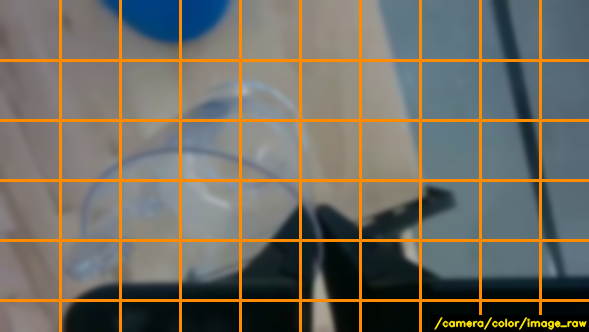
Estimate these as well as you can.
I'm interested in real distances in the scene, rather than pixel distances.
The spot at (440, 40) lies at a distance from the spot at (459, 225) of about 81 centimetres.
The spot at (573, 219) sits 139 centimetres from the camera.
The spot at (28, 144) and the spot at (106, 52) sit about 13 centimetres from each other.
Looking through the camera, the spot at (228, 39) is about 22 centimetres away.
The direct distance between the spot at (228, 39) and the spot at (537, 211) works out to 168 centimetres.
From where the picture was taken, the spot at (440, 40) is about 128 centimetres away.
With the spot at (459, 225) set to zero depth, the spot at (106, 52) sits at -97 centimetres.
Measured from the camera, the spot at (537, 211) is 137 centimetres away.
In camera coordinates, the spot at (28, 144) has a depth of 33 centimetres.
